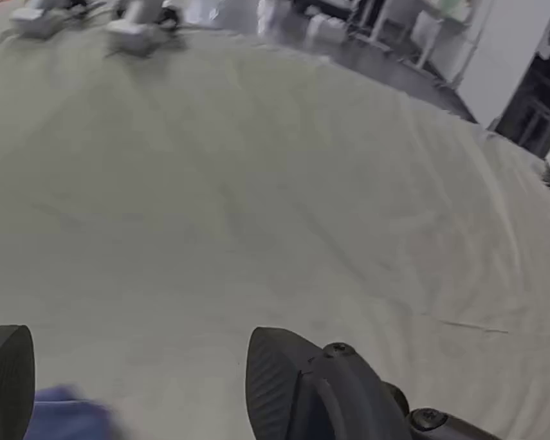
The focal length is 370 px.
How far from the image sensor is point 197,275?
1.121 ft

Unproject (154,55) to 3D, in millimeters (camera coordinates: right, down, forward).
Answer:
(-222, -324, 639)

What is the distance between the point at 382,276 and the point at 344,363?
377mm

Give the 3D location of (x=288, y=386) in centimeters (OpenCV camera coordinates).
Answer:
(0.6, 4.5, 9.6)

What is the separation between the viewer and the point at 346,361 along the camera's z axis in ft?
0.317

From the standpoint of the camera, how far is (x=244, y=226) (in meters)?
0.410

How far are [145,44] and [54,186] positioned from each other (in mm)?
452

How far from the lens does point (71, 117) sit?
41.6cm

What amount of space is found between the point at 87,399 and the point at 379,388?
22.8 cm

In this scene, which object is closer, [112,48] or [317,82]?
[112,48]

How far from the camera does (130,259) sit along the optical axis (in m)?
0.320

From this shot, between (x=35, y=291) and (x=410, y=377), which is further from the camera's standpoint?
(x=410, y=377)

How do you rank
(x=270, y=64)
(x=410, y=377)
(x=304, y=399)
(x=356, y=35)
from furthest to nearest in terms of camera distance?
(x=356, y=35)
(x=270, y=64)
(x=410, y=377)
(x=304, y=399)

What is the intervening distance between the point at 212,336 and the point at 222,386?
0.045 meters

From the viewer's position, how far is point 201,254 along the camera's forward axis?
0.360 m

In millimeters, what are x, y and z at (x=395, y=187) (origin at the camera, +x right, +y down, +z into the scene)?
(212, -50, 626)

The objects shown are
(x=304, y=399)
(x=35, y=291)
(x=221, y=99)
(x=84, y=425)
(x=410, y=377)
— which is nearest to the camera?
(x=304, y=399)

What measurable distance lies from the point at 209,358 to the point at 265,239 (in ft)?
0.515

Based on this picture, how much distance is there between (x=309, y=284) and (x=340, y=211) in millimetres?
147

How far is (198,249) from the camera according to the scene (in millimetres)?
362

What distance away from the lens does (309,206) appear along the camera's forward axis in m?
0.487

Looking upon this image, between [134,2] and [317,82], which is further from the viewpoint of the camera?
[317,82]

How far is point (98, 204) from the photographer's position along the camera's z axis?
34.5cm
